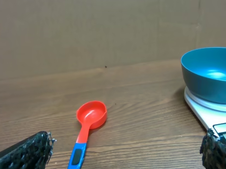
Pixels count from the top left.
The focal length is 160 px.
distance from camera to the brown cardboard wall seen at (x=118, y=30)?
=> 55.7 centimetres
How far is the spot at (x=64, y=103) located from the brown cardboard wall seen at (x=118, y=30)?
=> 30.5 centimetres
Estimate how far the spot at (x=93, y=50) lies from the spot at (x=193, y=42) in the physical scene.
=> 38.0 centimetres
